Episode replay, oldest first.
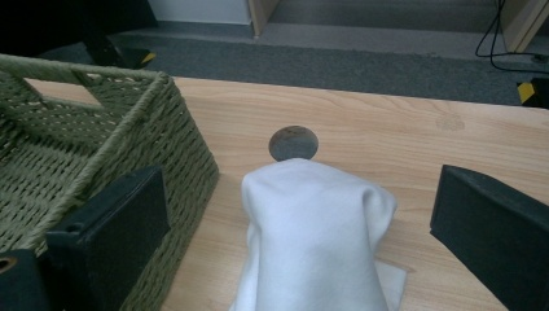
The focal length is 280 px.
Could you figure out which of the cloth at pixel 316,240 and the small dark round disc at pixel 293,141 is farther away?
the small dark round disc

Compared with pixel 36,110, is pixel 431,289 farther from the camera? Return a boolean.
false

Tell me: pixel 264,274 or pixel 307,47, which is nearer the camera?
pixel 264,274

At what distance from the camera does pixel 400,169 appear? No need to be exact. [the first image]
25 cm

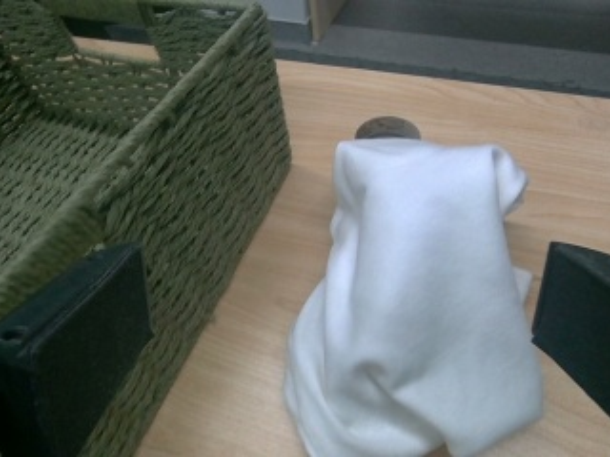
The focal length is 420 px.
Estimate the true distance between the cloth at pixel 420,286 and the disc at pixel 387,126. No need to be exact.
19 cm

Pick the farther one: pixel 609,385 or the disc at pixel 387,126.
the disc at pixel 387,126

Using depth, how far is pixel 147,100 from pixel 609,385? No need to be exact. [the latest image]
33 cm

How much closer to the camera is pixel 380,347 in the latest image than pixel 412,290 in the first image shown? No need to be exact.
3 cm

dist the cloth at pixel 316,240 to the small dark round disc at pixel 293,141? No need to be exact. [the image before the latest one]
15 cm

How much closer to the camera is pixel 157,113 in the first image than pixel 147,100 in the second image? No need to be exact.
14 cm

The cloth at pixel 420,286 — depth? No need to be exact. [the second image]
17 cm

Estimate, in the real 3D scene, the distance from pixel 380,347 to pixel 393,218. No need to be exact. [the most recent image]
6 cm

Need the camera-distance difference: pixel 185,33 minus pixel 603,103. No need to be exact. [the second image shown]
-7 cm

